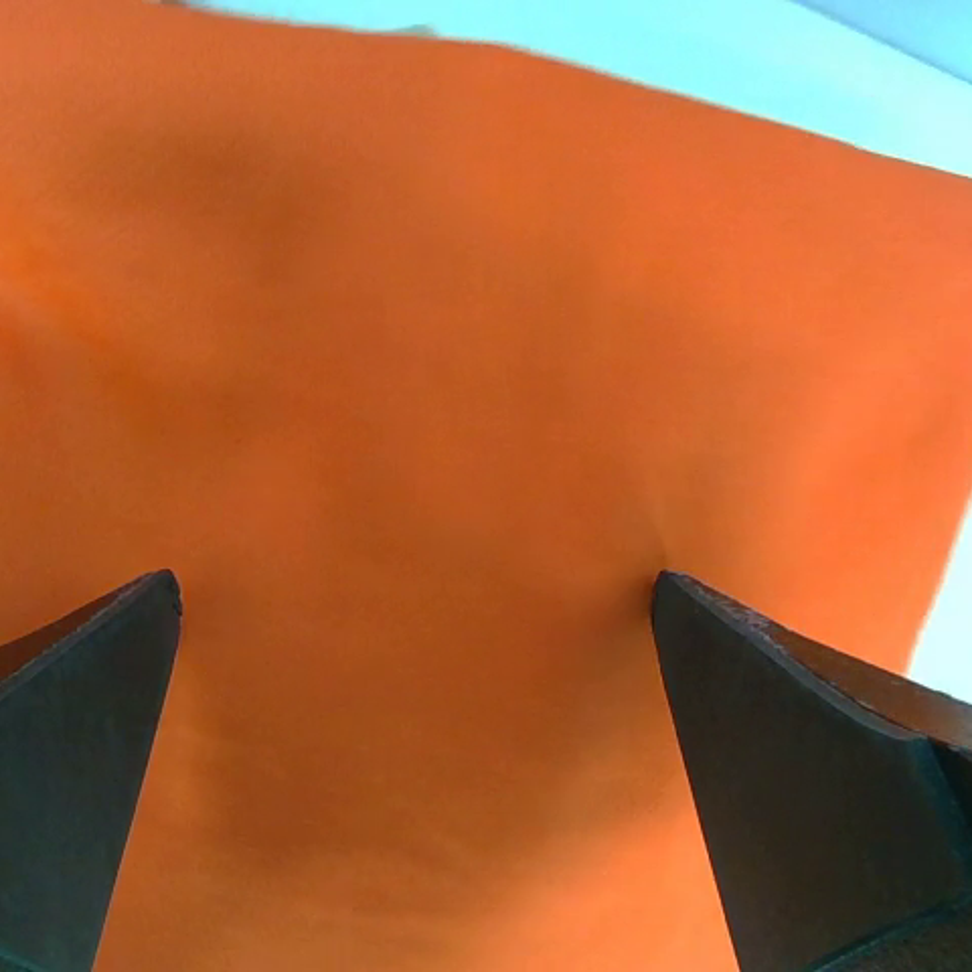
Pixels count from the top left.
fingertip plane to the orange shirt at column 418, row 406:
3.2 cm
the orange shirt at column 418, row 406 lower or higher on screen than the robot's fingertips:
higher
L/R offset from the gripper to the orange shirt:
0.1 cm to the right
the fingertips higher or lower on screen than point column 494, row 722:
higher
